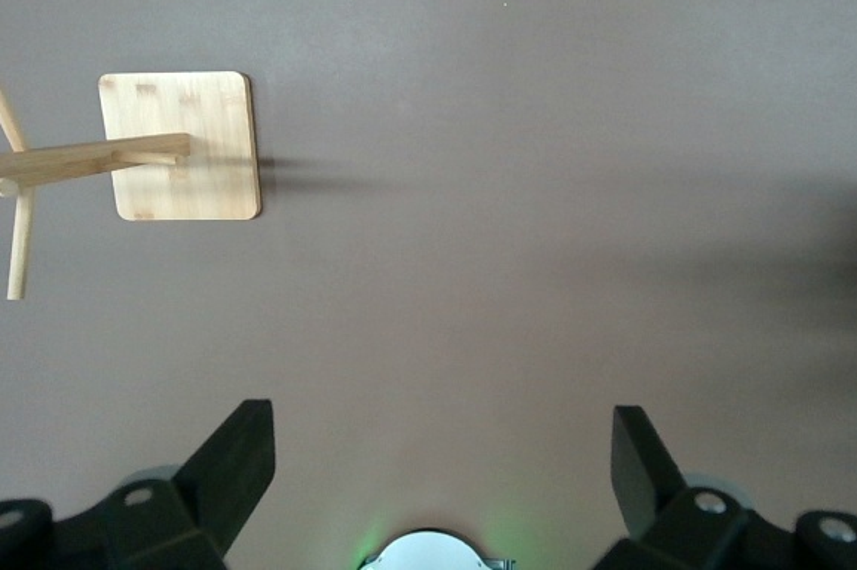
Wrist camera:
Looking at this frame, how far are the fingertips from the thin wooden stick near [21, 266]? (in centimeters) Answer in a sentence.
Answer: It's 40.5 cm.
